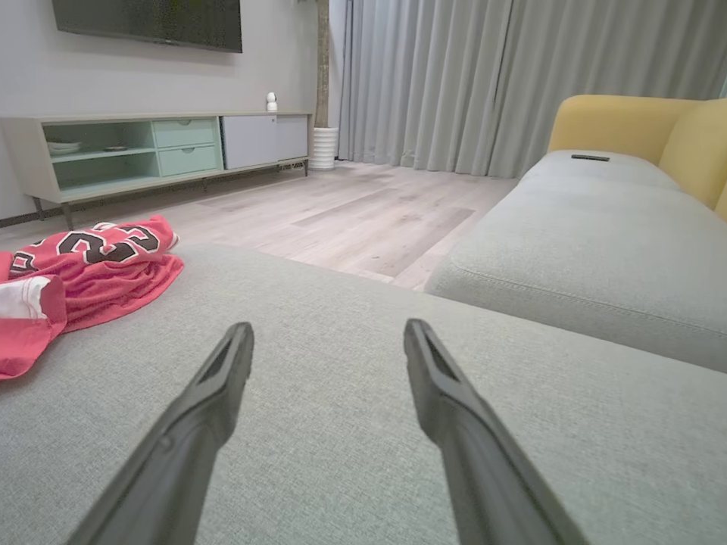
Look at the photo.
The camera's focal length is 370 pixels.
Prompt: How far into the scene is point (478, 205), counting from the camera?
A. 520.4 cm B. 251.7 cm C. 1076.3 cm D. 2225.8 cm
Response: B

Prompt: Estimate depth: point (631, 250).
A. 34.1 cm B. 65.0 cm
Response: B

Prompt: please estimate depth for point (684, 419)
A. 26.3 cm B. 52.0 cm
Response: A

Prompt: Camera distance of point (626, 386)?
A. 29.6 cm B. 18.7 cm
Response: A

